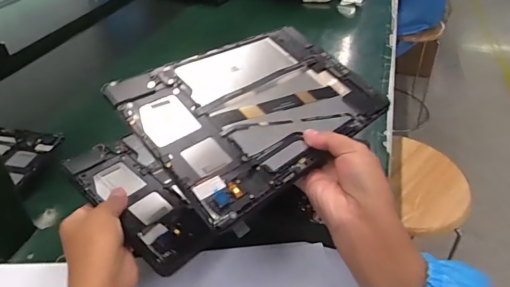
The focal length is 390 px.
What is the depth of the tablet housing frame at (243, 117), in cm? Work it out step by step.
Edges: (185, 198), (350, 69)
True size: about 19.1 cm
Size in pixels = sqrt((350 - 185)^2 + (198 - 69)^2) = 209 px
Depth = focal length * true size / size in pixels = 390 * 19.1 / 209 = 35.6 cm
